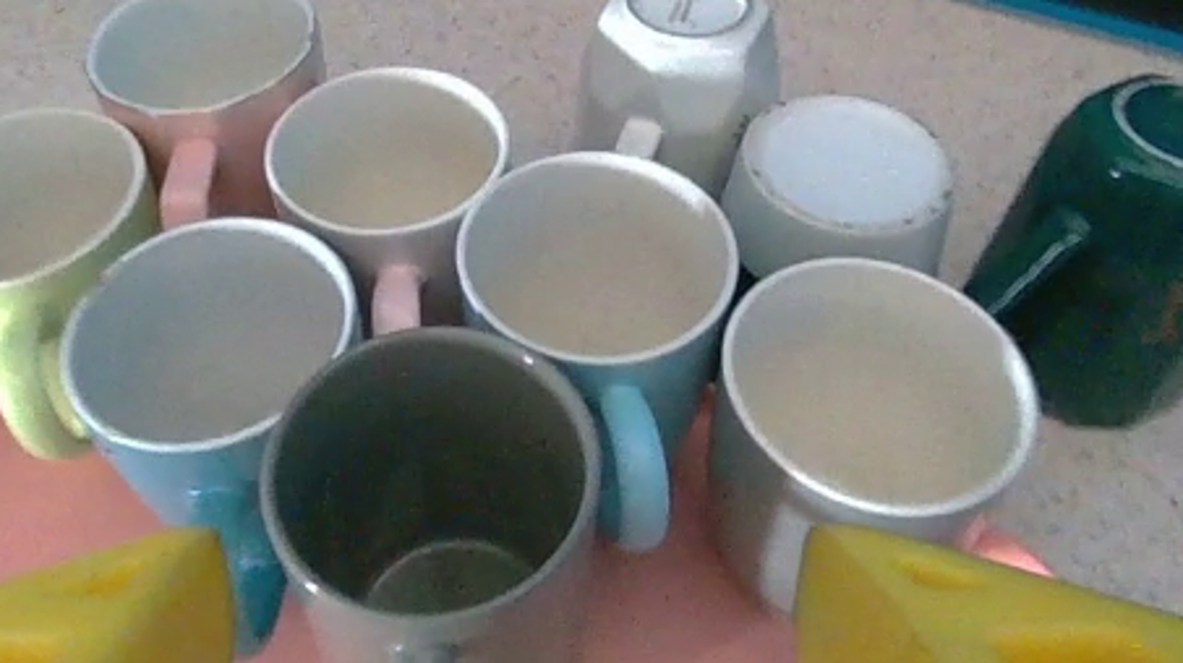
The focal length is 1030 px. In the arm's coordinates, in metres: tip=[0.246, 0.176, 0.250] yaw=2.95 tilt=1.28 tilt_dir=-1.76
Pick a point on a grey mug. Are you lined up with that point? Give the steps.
Grey mug: at (434, 541)
Spot straight below the gripper: below the image
Error right in the image ≈ -0.029 m
Error up in the image ≈ 0.119 m
Image right, in the arm's axes = (cos(yaw), sin(yaw)) = (cos(2.95), sin(2.95)) = (-0.982, 0.190)
Image up, in the arm's axes = (-sin(yaw), cos(yaw)) = (-0.190, -0.982)
Move = error right × image right + error up × image up = -0.029 × (-0.982, 0.190) + 0.119 × (-0.190, -0.982) = (0.006, -0.122) m
Goal = tip + move = (0.246, 0.176) + (0.006, -0.122) = (0.252, 0.054) m
Length of the move = √(0.006² + (-0.122)²) = 0.122 m
Lined up (within 0.02 m)? 0.122 ≥ 0.02, so no
